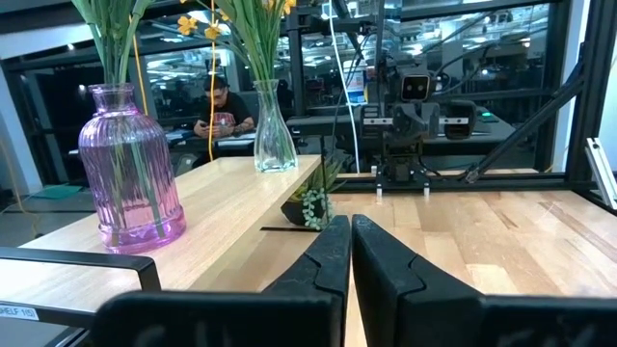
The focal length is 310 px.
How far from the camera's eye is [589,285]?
375 millimetres

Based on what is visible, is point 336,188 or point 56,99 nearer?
point 336,188

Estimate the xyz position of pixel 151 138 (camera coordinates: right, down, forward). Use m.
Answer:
(-0.123, -0.029, 0.239)

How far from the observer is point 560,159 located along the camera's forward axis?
0.687 metres

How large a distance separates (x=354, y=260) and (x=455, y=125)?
50.8 centimetres

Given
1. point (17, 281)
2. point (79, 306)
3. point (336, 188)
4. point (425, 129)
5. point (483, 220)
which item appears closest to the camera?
point (79, 306)

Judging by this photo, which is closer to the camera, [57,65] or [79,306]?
[79,306]

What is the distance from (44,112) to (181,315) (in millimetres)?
4938

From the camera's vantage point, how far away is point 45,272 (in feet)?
0.728

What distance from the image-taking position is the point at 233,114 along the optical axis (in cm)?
275.9

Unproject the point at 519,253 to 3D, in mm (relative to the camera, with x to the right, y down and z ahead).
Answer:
(305, 114, 454)

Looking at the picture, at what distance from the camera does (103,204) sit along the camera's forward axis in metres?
0.236

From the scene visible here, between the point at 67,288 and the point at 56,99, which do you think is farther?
the point at 56,99

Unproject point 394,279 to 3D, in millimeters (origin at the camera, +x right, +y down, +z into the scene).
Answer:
(17, 21, 63)

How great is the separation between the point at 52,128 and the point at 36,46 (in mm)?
977

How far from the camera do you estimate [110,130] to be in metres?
0.224

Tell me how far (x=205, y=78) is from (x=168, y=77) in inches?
18.45

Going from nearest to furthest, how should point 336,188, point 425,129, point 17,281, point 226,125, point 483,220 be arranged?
1. point 17,281
2. point 425,129
3. point 483,220
4. point 336,188
5. point 226,125

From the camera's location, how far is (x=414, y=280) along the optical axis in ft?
0.205

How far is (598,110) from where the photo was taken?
0.606m

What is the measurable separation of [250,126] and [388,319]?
2.658 m

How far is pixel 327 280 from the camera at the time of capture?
0.063m

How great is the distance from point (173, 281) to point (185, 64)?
3836 millimetres
